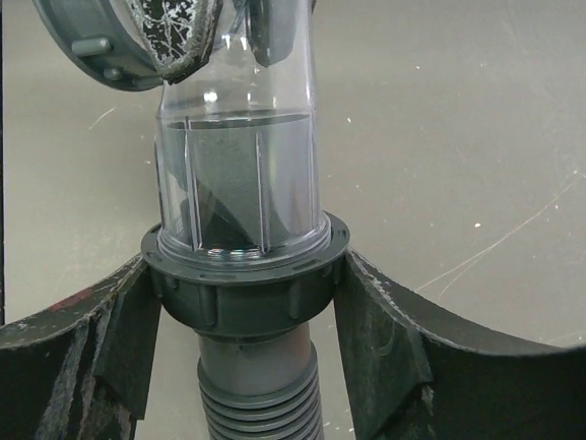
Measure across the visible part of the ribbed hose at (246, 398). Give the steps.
Real span: about 4.2 cm
Edge pixels: (203, 402), (319, 392)
Span in the image = sqrt((319 - 203)^2 + (402 - 392)^2) = 116 px
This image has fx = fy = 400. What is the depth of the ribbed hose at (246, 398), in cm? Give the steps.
Distance from the camera = focal length * real span / span in the image = 400 * 4.2 / 116 = 14.5 cm
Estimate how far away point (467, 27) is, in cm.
44.1
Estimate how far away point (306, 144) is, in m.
0.11
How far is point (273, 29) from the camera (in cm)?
10.3
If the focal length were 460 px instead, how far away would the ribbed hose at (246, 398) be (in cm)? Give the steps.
Distance from the camera = focal length * real span / span in the image = 460 * 4.2 / 116 = 16.7 cm
